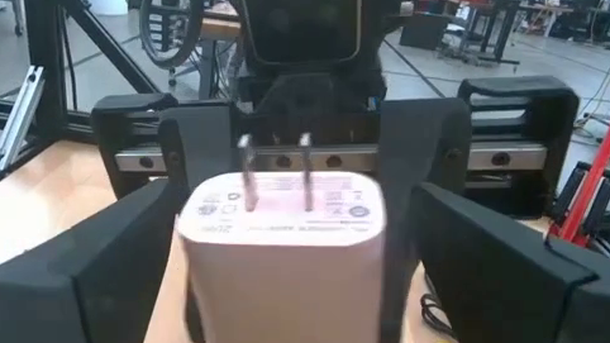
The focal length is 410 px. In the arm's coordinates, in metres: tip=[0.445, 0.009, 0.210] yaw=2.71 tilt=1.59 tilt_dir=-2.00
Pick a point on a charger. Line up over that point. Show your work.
Charger: at (282, 251)
Where the gripper would land: (298, 212)
Gap right in the picture ≈ -0.006 m
Gap up in the picture ≈ -0.027 m
Picture right, in the arm's axes = (cos(yaw), sin(yaw)) = (cos(2.71), sin(2.71)) = (-0.908, 0.418)
Picture up, in the arm's axes = (-sin(yaw), cos(yaw)) = (-0.418, -0.908)
Move = gap right × picture right + gap up × picture up = -0.006 × (-0.908, 0.418) + (-0.027) × (-0.418, -0.908) = (0.017, 0.022) m
New position = tip + move = (0.445, 0.009) + (0.017, 0.022) = (0.462, 0.031) m
Distance to move = √(0.017² + 0.022²) = 0.028 m
Lined up before the move (within 0.02 m)? 0.028 ≥ 0.02, so no
